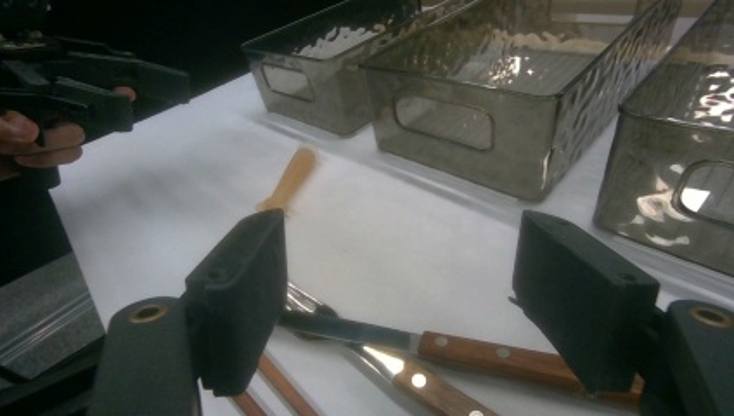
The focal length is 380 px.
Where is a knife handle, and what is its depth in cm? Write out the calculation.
Pixel: (523, 364)
Edges: (527, 379), (534, 351)
Size in the image = √((534 - 527)² + (379 - 351)²) = 29 px
Actual size ≈ 1.2 cm
Distance from the camera = focal length × actual size / size in the image = 380 × 1.2 / 29 = 15.7 cm
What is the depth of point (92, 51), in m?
0.295
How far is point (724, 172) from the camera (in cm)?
17.0
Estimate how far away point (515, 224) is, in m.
0.237
